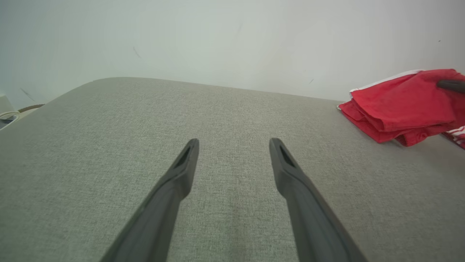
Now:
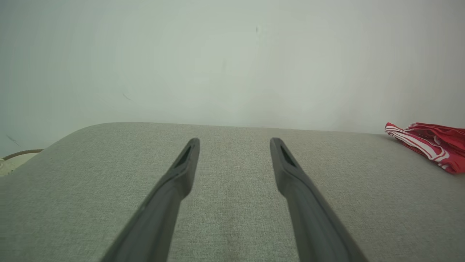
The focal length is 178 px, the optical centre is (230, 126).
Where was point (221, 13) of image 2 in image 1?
out of view
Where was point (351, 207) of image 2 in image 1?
[362, 165]
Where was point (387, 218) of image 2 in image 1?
[397, 178]
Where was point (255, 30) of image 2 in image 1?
out of view
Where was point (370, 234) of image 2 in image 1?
[379, 190]
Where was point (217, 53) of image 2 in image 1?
[233, 9]
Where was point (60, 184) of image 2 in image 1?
[76, 124]
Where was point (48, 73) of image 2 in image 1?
[58, 24]
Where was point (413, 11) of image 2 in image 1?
out of view
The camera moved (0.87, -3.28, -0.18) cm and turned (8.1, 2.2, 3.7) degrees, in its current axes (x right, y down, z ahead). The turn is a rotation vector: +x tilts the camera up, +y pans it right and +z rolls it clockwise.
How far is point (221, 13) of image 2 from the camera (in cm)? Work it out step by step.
Same point in image 1: out of view, so can't triangulate
Depth ≈ 45.2 cm
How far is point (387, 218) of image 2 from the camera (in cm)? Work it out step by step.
Same point in image 1: (397, 178)
Lens distortion: too large to triangulate
Depth ≈ 20.5 cm
